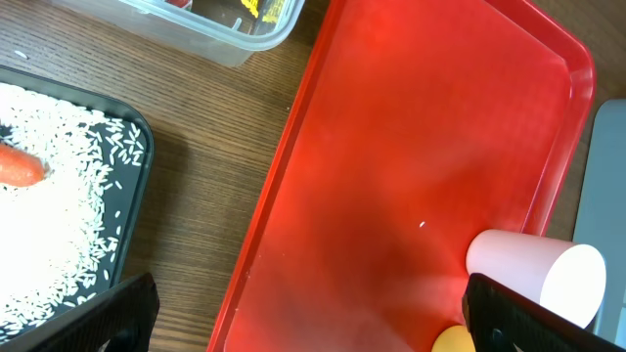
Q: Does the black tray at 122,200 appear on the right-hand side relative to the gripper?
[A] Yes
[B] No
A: B
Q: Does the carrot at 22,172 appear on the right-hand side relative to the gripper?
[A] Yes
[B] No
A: B
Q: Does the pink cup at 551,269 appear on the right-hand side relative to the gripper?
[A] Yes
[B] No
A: A
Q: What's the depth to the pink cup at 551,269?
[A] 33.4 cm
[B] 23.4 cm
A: B
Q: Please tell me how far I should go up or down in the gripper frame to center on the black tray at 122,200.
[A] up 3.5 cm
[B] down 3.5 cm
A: B
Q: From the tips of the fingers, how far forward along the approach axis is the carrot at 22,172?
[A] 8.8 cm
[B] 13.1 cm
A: A
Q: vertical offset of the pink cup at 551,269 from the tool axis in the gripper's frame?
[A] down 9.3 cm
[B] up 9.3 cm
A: A
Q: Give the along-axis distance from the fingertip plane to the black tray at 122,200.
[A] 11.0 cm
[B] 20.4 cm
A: A
